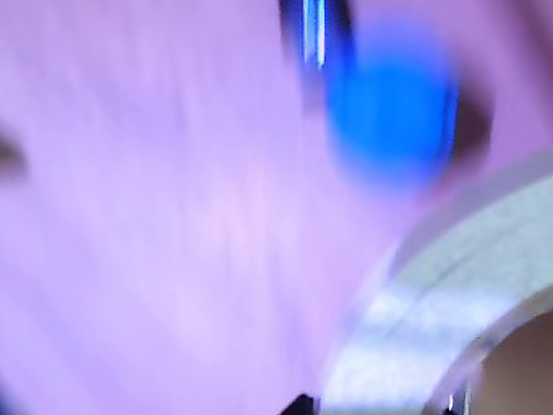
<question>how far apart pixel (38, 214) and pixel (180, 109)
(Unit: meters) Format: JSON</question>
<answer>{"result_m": 0.065}</answer>
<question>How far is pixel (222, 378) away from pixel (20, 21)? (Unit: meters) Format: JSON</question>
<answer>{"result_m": 0.145}</answer>
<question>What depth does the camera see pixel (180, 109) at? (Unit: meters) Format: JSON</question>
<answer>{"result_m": 0.266}</answer>
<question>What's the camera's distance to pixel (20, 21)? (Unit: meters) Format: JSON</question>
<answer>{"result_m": 0.279}</answer>
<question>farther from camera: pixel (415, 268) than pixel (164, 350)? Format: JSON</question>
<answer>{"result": false}</answer>
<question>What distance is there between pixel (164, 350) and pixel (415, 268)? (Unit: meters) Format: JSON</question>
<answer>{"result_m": 0.177}</answer>
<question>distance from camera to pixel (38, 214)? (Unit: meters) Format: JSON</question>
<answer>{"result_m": 0.277}</answer>
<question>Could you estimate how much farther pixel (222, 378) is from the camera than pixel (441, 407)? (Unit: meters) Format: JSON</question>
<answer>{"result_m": 0.147}</answer>
